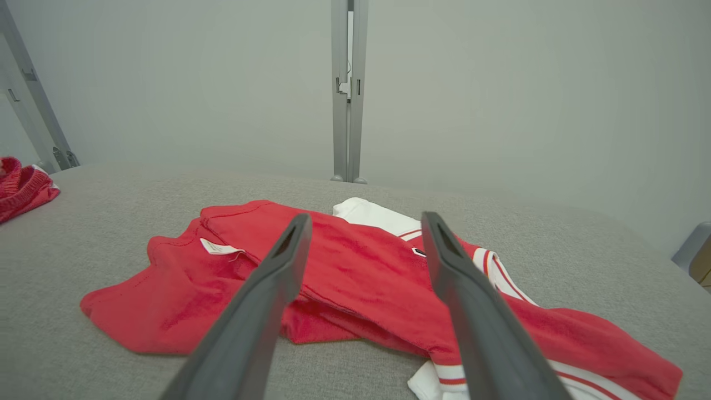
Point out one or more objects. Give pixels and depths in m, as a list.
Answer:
- shirt [361, 272]: 0.238 m

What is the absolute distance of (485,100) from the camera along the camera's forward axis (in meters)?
0.631

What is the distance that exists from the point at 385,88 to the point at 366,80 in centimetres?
4.9

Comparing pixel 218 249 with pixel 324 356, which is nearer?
pixel 324 356

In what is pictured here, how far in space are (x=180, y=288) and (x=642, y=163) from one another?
93.7 centimetres

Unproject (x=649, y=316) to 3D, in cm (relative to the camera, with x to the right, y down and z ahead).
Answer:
(29.1, 11.5, 25.7)

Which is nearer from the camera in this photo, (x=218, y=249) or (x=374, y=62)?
(x=218, y=249)

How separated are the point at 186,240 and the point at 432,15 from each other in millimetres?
620

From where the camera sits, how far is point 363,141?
2.413ft

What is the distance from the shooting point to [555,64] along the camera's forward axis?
0.571m

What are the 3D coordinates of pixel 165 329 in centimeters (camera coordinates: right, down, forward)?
(-14.7, 10.1, 20.8)

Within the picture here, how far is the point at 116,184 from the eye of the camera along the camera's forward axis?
440 mm

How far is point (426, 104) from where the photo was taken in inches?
25.98

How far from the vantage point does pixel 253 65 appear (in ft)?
2.266

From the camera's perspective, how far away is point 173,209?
1.225 ft

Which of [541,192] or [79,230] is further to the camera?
[541,192]

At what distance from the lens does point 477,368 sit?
6.2 cm
